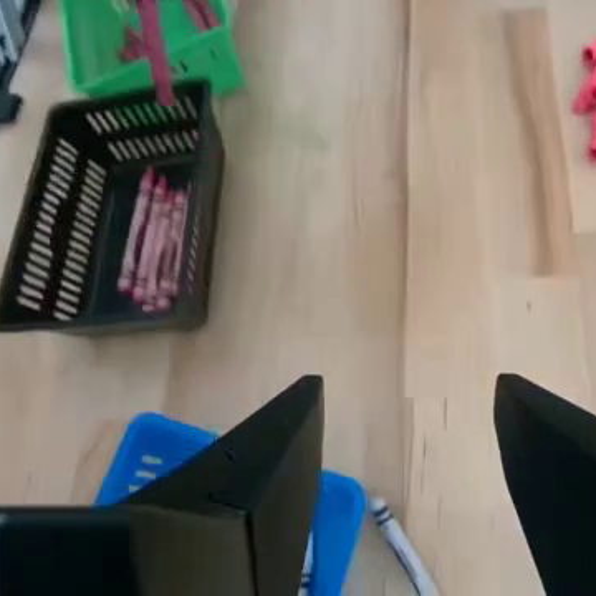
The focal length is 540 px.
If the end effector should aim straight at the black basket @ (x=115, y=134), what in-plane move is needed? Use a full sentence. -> For a straight-on approach to the black basket @ (x=115, y=134), shift the end effector 17.6 cm left and 3.5 cm up.
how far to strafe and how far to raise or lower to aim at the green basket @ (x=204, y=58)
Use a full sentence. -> Lining up the fingers on the green basket @ (x=204, y=58) means moving them 11.5 cm left and 8.2 cm up.
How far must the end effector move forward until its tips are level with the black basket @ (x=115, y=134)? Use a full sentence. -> Projected onto the approach axis, the distance from the fingertips to the black basket @ (x=115, y=134) comes to 27.6 cm.
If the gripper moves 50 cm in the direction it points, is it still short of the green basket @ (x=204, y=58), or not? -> No
